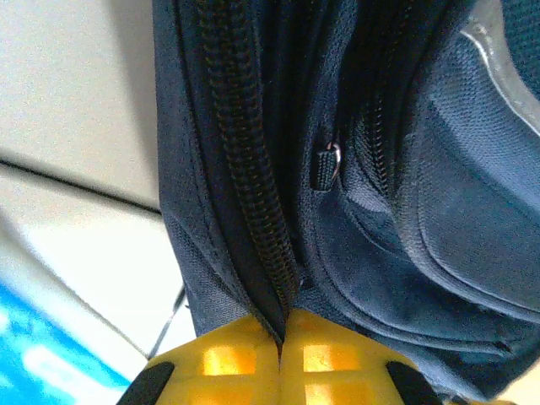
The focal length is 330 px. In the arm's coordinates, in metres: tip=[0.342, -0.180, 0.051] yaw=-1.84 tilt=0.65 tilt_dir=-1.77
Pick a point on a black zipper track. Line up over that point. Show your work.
Black zipper track: at (233, 78)
Going straight down, the gripper lands at: (244, 298)
Error right in the picture: about -0.004 m
Error up in the picture: about 0.065 m
Picture right, in the arm's axes = (cos(yaw), sin(yaw)) = (cos(-1.84), sin(-1.84)) = (-0.266, -0.964)
Picture up, in the arm's axes = (-sin(yaw), cos(yaw)) = (0.964, -0.266)
Move = error right * picture right + error up * picture up = -0.004 * (-0.266, -0.964) + 0.065 * (0.964, -0.266) = (0.064, -0.013) m
Goal = tip + move = (0.342, -0.180) + (0.064, -0.013) = (0.406, -0.193) m
Length of the move = sqrt(0.064^2 + (-0.013)^2) = 0.065 m
Lined up to begin with (within 0.02 m)? 0.065 >= 0.02, so no
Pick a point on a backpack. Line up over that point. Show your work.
Backpack: at (349, 143)
Going straight down, the gripper lands at: (244, 298)
Error right in the picture: about 0.032 m
Error up in the picture: about 0.046 m
Picture right, in the arm's axes = (cos(yaw), sin(yaw)) = (cos(-1.84), sin(-1.84)) = (-0.266, -0.964)
Picture up, in the arm's axes = (-sin(yaw), cos(yaw)) = (0.964, -0.266)
Move = error right * picture right + error up * picture up = 0.032 * (-0.266, -0.964) + 0.046 * (0.964, -0.266) = (0.036, -0.043) m
Goal = tip + move = (0.342, -0.180) + (0.036, -0.043) = (0.378, -0.223) m
Length of the move = sqrt(0.036^2 + (-0.043)^2) = 0.056 m
Lined up to begin with (within 0.02 m)? 0.056 >= 0.02, so no
